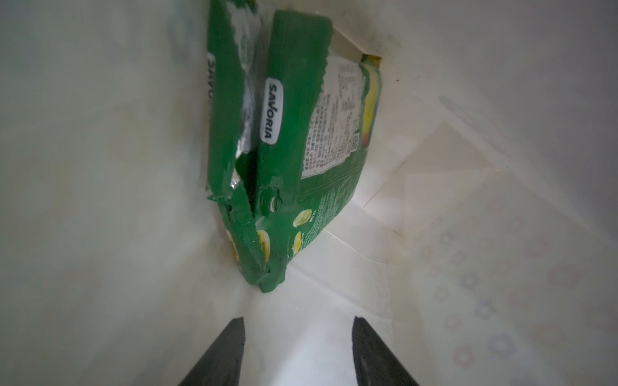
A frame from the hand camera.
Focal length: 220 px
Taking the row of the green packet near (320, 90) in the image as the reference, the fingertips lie below it.
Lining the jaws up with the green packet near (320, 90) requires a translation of 1 centimetre to the right and 9 centimetres up.
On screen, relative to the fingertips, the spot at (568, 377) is lower.
